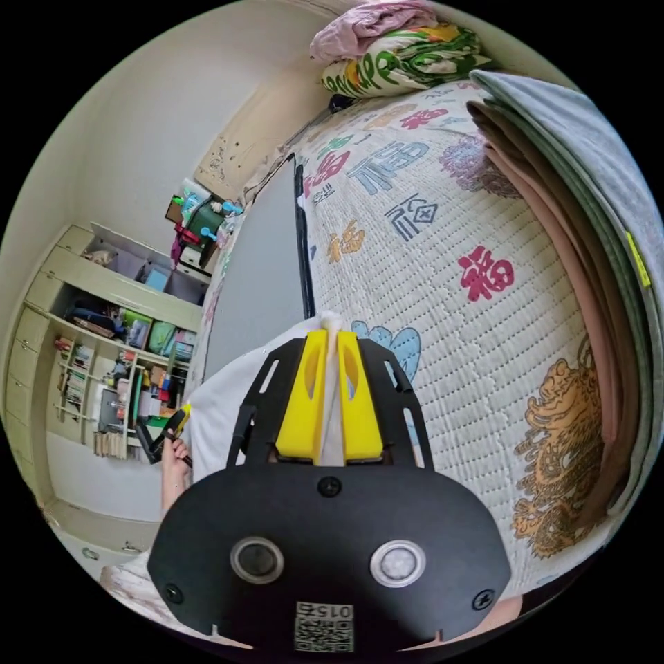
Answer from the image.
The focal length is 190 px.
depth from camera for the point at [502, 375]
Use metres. 0.12 metres.
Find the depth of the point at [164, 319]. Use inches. 83 inches.
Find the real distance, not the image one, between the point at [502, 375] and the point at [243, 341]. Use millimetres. 427 millimetres.
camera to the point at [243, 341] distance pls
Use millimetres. 391 millimetres.
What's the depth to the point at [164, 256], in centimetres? 201 centimetres.
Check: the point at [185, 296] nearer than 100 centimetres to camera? No.
